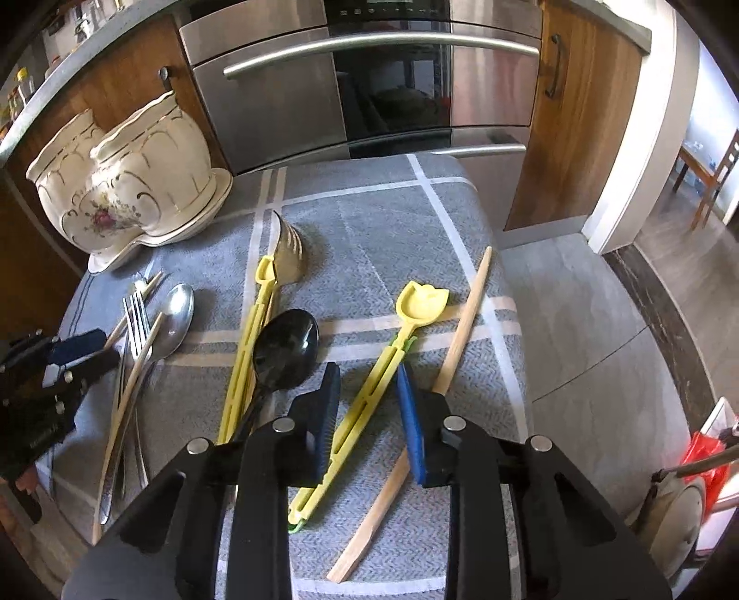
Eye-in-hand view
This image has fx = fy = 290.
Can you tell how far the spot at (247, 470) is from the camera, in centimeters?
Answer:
6
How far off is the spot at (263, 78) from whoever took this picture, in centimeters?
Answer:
29
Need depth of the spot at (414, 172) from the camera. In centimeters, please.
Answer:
21
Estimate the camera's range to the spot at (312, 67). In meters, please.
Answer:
0.30
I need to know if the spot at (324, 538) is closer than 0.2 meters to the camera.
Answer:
yes
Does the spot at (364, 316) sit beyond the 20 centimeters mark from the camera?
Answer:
no
